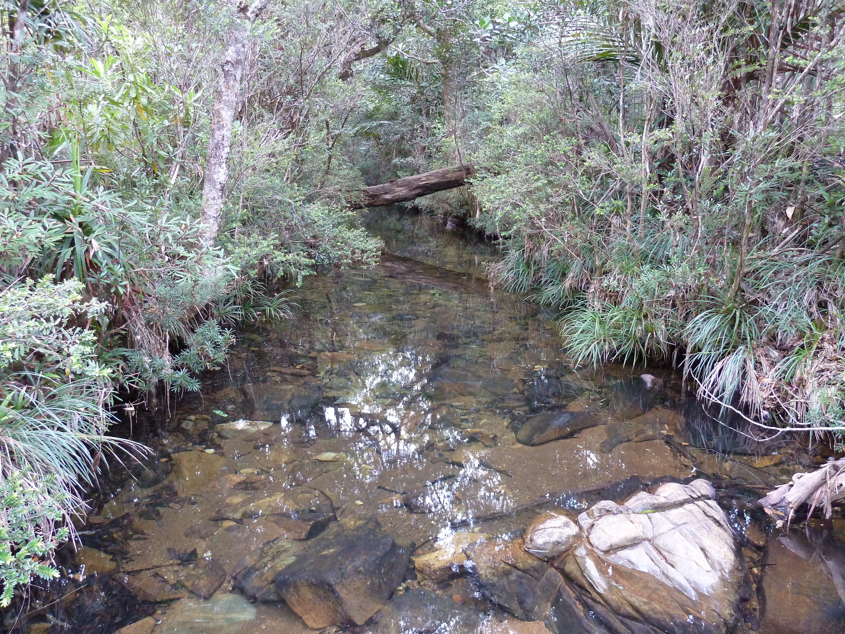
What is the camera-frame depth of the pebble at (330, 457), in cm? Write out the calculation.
Edge pixels: (314, 457), (347, 457)
Physical size across the line of sight ≈ 30.1 cm
Size in the image = 347 - 314 = 33 px
Focal length ≈ 490 px
Distance = focal length * physical size / size in the image = 490 * 30.1 / 33 = 446.9 cm
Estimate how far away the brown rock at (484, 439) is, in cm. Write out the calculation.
Edge pixels: (467, 429), (498, 442)
Physical size across the line of sight ≈ 32.4 cm
Size in the image = sqrt((498 - 467)^2 + (442 - 429)^2) = 34 px
Distance = focal length * physical size / size in the image = 490 * 32.4 / 34 = 466.9 cm
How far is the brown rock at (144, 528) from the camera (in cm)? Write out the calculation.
Edge pixels: (132, 526), (157, 527)
Physical size across the line of sight ≈ 17.7 cm
Size in the image = sqrt((157 - 132)^2 + (527 - 526)^2) = 25 px
Distance = focal length * physical size / size in the image = 490 * 17.7 / 25 = 346.9 cm
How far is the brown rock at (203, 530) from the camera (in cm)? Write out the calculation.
Edge pixels: (185, 536), (218, 524)
Physical size across the line of sight ≈ 25.4 cm
Size in the image = sqrt((218 - 185)^2 + (536 - 524)^2) = 35 px
Distance = focal length * physical size / size in the image = 490 * 25.4 / 35 = 355.6 cm
